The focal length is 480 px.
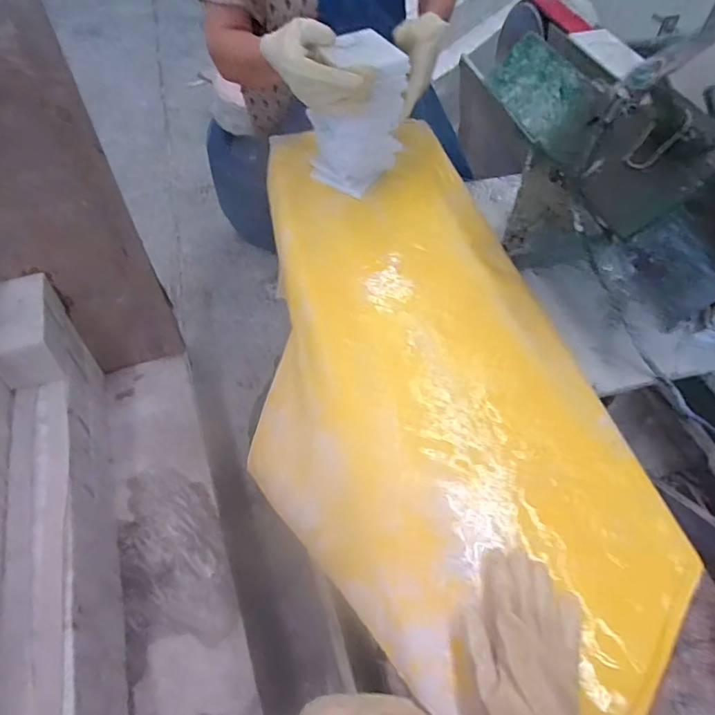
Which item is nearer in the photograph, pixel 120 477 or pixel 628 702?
pixel 628 702

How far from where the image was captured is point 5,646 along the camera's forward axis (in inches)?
28.25

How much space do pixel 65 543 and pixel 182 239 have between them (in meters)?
1.365

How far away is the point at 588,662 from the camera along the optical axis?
0.451 m

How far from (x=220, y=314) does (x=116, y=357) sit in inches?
18.12

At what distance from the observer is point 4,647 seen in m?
0.717

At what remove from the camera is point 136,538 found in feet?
3.355

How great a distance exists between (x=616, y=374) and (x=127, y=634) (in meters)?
0.976

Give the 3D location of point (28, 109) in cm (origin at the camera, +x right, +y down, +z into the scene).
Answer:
(-60.7, -45.6, 88.5)

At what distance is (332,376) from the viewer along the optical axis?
0.612 meters

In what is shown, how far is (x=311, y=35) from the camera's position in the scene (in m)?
0.606

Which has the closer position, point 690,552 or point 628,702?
point 628,702

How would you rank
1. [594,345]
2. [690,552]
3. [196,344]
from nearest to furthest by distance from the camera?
[690,552] → [594,345] → [196,344]

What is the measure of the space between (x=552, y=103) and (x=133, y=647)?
44.85 inches

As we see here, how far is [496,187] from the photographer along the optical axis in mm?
912

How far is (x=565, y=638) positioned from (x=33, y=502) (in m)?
0.873

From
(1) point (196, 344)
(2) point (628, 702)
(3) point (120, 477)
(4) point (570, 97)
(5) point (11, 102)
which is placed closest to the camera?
(2) point (628, 702)

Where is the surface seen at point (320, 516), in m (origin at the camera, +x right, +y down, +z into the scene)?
(-0.044, 0.188, 0.571)

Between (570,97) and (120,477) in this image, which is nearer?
(570,97)

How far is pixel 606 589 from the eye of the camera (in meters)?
0.490

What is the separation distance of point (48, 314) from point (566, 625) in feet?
3.541

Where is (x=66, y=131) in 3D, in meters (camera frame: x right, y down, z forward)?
(-0.564, -0.438, 0.931)

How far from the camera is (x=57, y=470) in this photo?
0.885 metres
